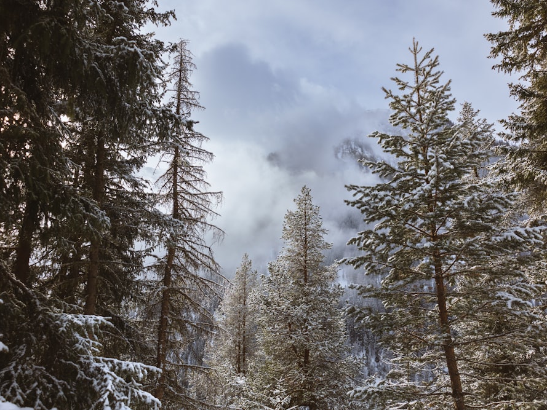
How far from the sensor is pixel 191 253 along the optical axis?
430 inches

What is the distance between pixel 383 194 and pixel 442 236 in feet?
6.59

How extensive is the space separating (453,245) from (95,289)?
8613 mm

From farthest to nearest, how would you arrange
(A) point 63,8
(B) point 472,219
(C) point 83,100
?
(B) point 472,219
(C) point 83,100
(A) point 63,8

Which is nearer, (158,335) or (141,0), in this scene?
(141,0)

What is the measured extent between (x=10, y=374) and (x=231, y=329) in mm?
20045

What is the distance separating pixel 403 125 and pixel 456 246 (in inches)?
139

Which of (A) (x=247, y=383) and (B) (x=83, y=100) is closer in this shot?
(B) (x=83, y=100)

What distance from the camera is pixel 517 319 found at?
696 cm

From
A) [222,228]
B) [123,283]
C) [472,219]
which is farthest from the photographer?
[222,228]

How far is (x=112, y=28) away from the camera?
7.27 metres

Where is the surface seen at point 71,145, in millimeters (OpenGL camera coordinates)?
(-4595, 1351, -6955)

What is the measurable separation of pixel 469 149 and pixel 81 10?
317 inches

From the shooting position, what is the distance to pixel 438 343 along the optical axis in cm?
680

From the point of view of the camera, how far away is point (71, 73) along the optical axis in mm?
4390

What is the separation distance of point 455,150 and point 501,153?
2.02 m

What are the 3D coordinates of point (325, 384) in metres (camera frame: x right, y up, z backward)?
(1.96, -6.87, -11.90)

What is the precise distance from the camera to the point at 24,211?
3946 millimetres

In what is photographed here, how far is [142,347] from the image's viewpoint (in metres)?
8.93

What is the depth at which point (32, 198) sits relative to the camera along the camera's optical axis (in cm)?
372

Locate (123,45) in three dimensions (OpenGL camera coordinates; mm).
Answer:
(-2246, 2389, -4599)

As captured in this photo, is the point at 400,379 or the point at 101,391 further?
the point at 400,379

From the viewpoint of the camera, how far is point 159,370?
3791 millimetres
